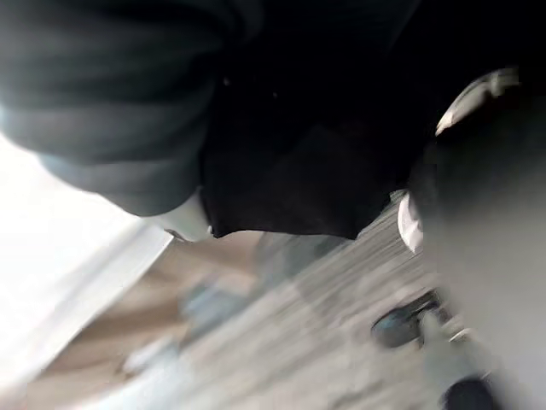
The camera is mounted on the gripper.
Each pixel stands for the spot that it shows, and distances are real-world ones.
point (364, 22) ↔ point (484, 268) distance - 7 cm
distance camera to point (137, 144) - 5 cm
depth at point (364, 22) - 5 cm
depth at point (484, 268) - 7 cm
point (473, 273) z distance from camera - 7 cm
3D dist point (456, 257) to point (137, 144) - 9 cm
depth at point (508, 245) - 6 cm
